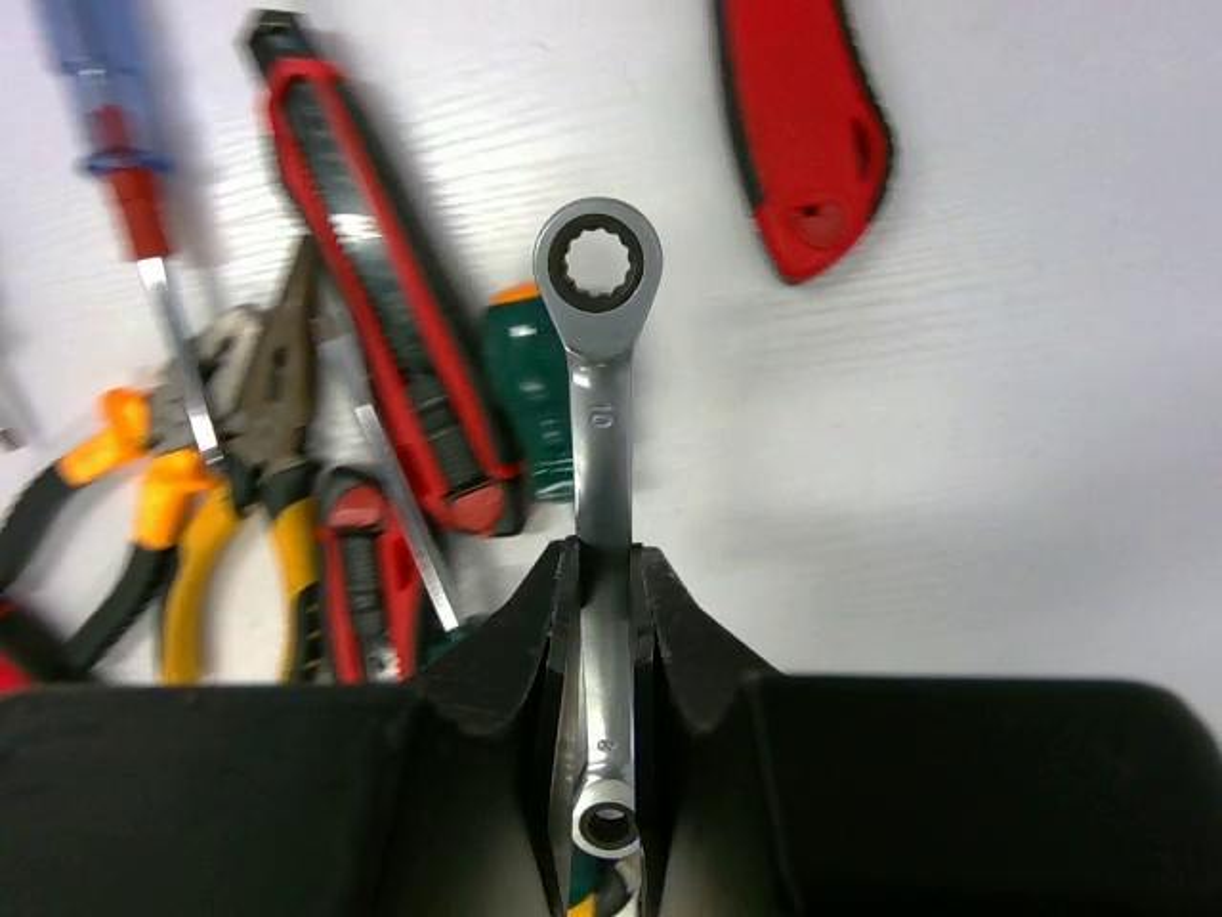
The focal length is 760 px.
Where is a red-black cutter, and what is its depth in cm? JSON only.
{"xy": [802, 115], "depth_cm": 18.6}
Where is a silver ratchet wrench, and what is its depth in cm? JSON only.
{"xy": [596, 344], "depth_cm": 13.1}
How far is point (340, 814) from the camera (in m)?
0.033
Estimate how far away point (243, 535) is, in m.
0.249
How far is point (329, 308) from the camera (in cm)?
22.9
